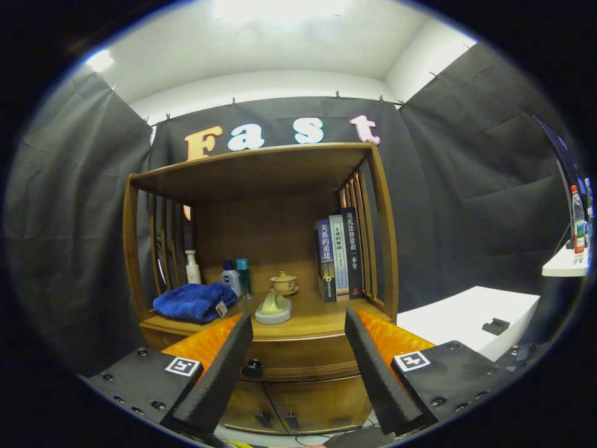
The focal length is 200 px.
farther of the white pump bottle at 193,267 and the tall brown wooden cabinet at 261,261 = The tall brown wooden cabinet.
the crumpled blue towel at 193,302 camera depth = 39.8 centimetres.
the saucer at 284,283 or the wooden counter at 317,320 in front = The wooden counter.
real distance the saucer at 284,283 to the white pump bottle at 193,267 = 31.7 centimetres.
more distant: the spot at pixel 361,337 or the spot at pixel 315,152 = The spot at pixel 315,152.
closer: the spot at pixel 319,158 or the spot at pixel 326,182 = The spot at pixel 319,158.
estimated depth of the spot at pixel 301,289 = 70.5 centimetres.
the spot at pixel 293,190 z distance from camera = 68.5 centimetres.
